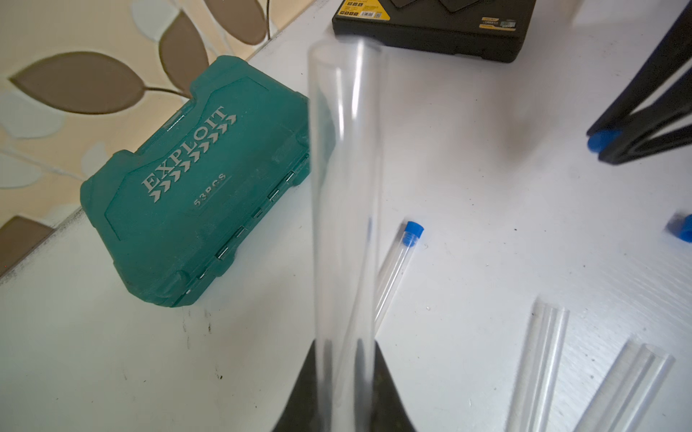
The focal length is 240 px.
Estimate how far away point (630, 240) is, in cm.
20.1
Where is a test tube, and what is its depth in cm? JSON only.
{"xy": [397, 258], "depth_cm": 23.0}
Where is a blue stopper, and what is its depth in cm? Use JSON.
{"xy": [414, 230], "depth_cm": 22.7}
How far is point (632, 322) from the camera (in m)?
0.182
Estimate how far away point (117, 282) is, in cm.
28.1
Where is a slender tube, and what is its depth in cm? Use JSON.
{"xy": [537, 377], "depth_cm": 18.1}
